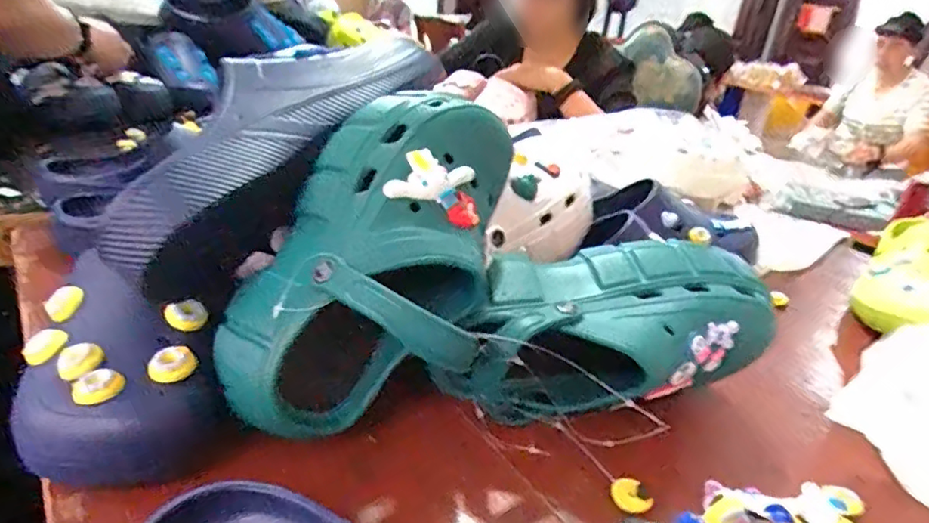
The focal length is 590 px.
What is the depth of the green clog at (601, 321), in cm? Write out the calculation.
Opposite edges: (428, 365), (774, 332)
True size ≈ 25.4 cm
Size in pixels = sqrt((774 - 428)^2 + (365 - 332)^2) = 348 px
Depth = focal length * true size / size in pixels = 590 * 25.4 / 348 = 43.1 cm
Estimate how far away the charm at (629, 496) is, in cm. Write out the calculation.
Opposite edges: (611, 498), (653, 498)
True size ≈ 2.6 cm
Size in pixels = 653 - 611 = 42 px
Depth = focal length * true size / size in pixels = 590 * 2.6 / 42 = 36.5 cm
